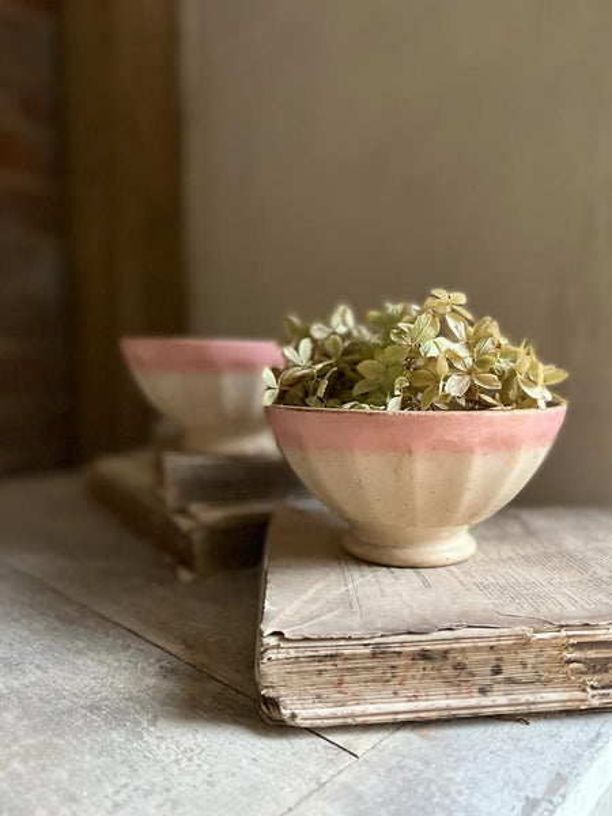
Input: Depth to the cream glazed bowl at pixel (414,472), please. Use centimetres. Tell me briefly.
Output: Approximately 42.6 centimetres.
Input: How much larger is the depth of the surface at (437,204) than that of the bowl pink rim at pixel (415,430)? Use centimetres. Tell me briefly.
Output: 22.8 centimetres behind.
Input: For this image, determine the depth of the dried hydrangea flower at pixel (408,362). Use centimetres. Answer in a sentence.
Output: It's about 44.8 centimetres away.
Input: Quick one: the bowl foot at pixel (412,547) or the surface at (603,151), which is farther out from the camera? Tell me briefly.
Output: Farther: the surface at (603,151)
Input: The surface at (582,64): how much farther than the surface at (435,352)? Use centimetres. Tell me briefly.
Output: Estimated 12.9 centimetres.
